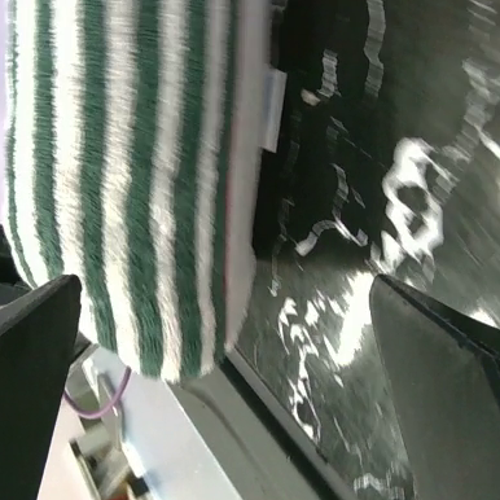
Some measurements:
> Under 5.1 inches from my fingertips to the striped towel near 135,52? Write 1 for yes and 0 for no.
1
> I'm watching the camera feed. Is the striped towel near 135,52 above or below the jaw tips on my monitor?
above
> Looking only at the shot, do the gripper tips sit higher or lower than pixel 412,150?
lower
